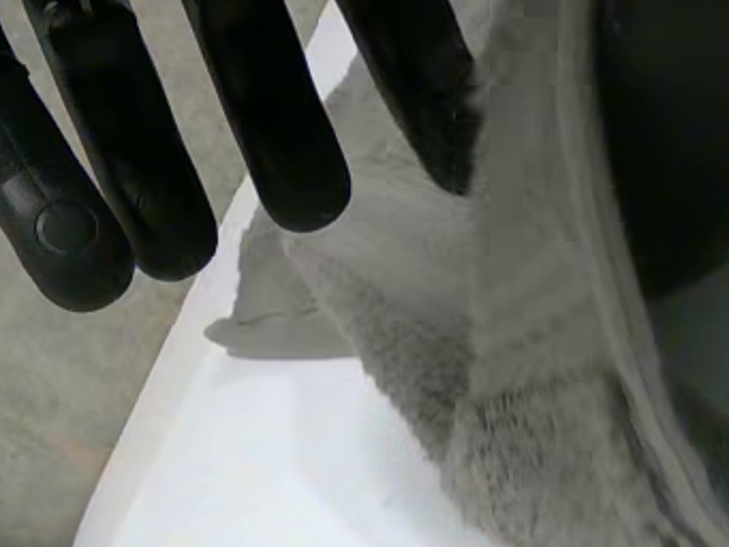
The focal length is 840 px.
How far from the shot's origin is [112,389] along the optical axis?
64.3 cm

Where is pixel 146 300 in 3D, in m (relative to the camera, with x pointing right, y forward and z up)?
(-0.170, 0.645, -0.021)

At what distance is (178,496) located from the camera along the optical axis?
1.441 ft

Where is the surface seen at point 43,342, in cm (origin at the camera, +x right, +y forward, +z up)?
(-24.3, 62.2, -5.3)

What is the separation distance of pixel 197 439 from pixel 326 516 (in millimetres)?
185

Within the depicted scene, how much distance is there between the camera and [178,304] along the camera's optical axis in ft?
2.141

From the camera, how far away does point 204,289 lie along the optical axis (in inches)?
24.14

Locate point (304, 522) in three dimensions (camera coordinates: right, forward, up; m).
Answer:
(-0.022, 0.296, -0.089)

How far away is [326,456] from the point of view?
30.4 centimetres

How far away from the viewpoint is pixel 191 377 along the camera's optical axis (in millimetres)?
527

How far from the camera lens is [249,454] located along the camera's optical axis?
1.223 ft

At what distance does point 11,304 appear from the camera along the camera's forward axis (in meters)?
0.611

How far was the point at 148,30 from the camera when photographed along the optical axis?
627 mm
